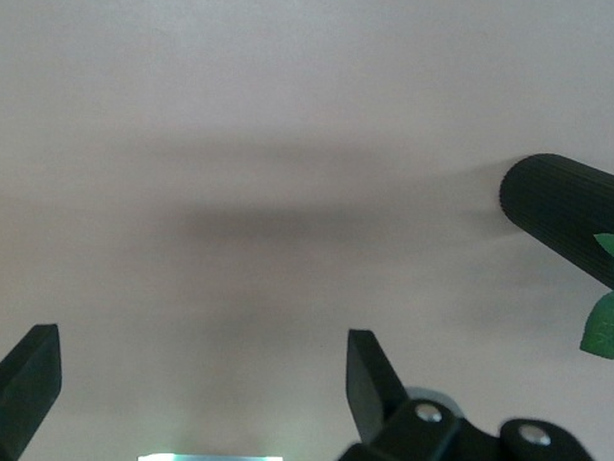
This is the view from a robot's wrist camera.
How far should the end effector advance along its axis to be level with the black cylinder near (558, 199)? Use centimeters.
30.9 centimeters along the approach axis.

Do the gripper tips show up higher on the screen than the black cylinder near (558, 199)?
No.

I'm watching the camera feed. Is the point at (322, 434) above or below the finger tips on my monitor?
The point at (322, 434) appears below the finger tips in the frame.

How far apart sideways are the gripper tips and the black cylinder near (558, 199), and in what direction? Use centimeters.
32.6 centimeters right, approximately.

